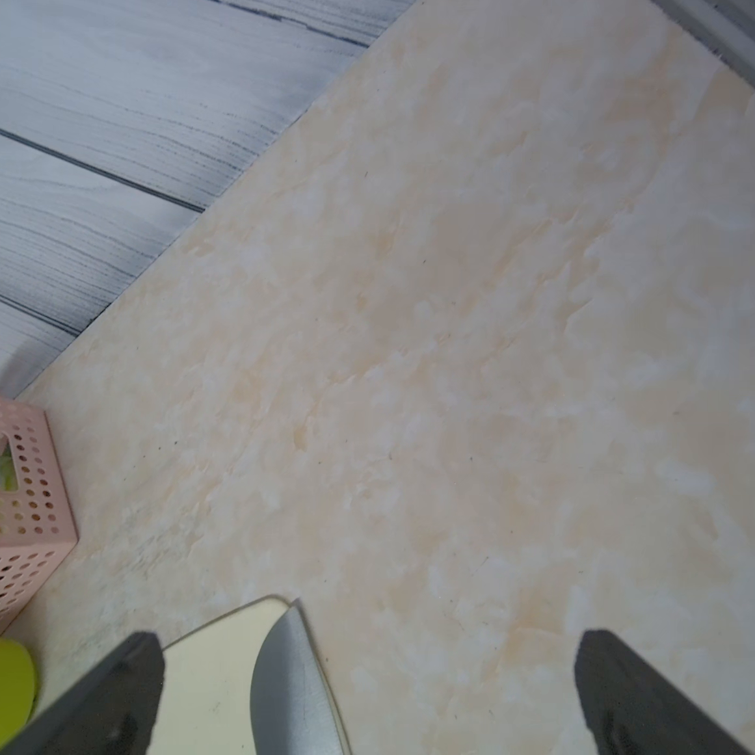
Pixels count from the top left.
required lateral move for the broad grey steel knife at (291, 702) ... left
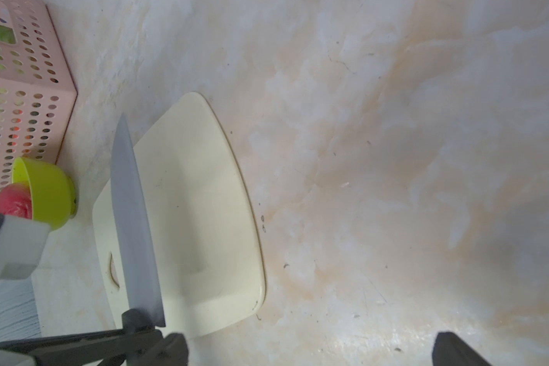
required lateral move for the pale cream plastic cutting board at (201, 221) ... left
